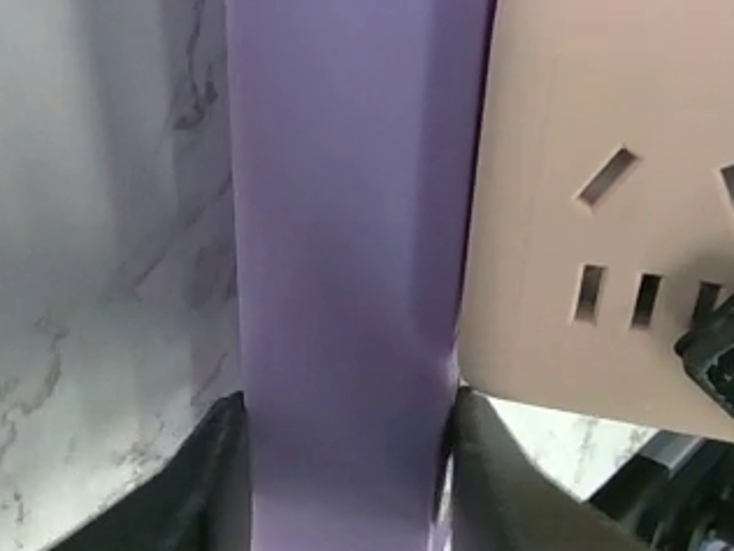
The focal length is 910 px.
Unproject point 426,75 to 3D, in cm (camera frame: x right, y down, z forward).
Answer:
(0.7, -2.2, 10.2)

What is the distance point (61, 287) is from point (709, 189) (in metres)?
0.088

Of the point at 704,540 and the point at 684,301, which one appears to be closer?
the point at 684,301

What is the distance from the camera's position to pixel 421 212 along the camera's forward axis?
0.110 metres

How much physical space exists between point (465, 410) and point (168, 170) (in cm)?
5.7

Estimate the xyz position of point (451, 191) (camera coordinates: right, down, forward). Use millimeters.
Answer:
(10, -10, 108)

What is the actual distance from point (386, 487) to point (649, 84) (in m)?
0.069

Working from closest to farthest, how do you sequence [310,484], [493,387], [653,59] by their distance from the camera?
[653,59], [493,387], [310,484]

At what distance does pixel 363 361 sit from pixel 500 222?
3.0 centimetres

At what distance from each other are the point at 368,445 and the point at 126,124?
0.057m

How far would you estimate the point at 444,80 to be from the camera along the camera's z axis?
10.2cm

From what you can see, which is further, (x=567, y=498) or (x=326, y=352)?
(x=326, y=352)

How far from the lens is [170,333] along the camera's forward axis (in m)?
0.151

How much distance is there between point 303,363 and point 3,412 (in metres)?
0.045

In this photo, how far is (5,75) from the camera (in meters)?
0.113

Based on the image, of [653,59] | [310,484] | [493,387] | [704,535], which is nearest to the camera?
[653,59]

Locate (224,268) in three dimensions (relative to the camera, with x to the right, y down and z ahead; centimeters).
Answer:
(-2.4, -0.1, 15.5)

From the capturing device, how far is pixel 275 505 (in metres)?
0.138

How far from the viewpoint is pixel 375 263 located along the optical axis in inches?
4.52

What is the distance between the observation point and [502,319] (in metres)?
0.109

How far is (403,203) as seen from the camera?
0.361 ft

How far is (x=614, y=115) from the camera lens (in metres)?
0.094

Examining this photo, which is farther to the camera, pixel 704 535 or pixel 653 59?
pixel 704 535
